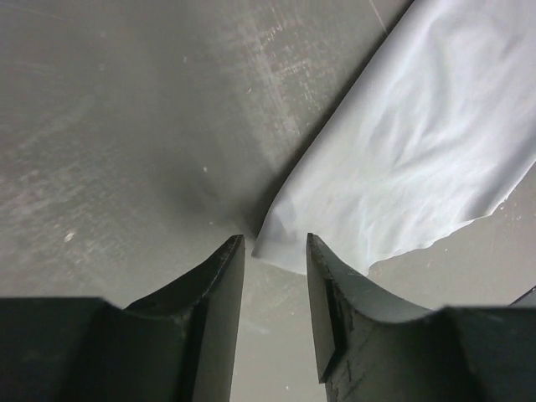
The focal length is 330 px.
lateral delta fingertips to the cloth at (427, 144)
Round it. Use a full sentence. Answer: Measured left/right from the fingertips, the cloth at (427, 144) sits 9 cm to the right.
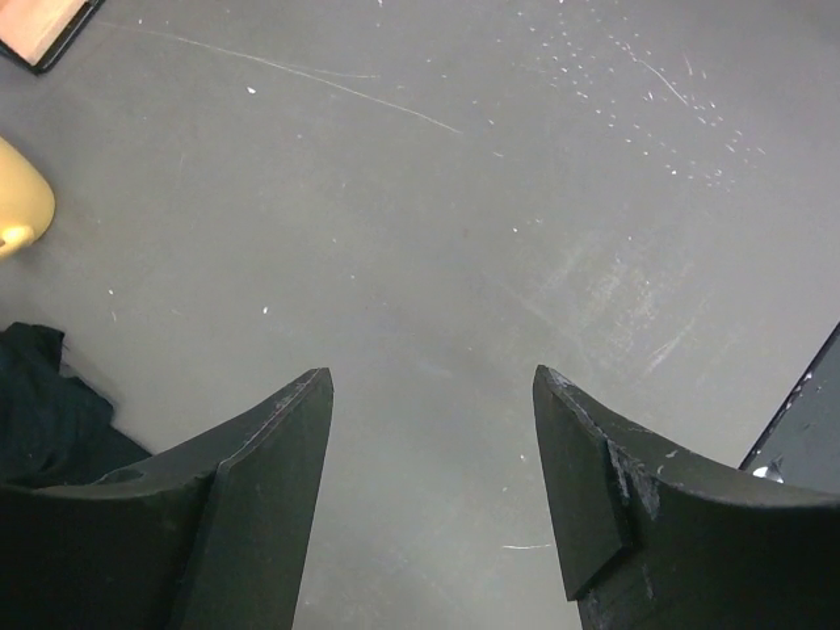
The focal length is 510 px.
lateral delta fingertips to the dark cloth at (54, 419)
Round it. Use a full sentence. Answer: Measured left/right from the fingertips, the dark cloth at (54, 419) sits 22 cm to the left.
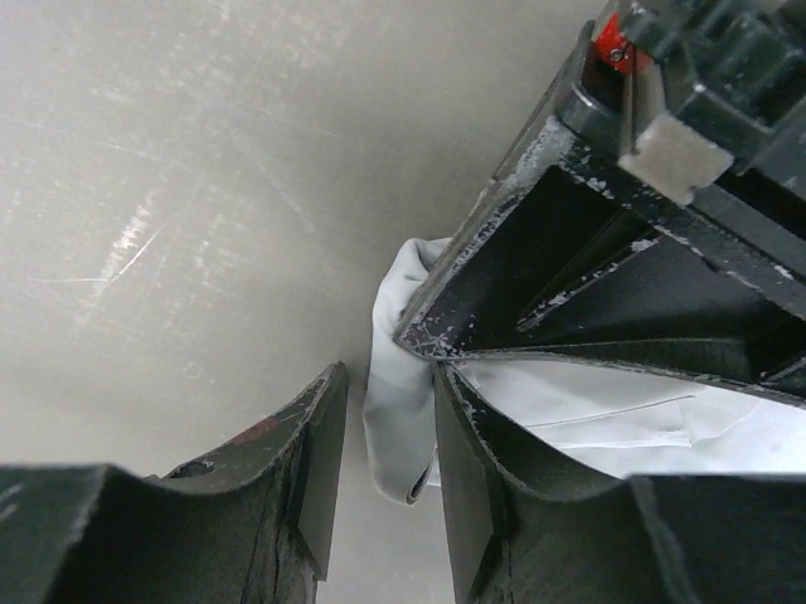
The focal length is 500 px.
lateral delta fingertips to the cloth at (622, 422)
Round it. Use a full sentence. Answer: Measured left/right from the fingertips, the cloth at (622, 422) sits 8 cm to the right.
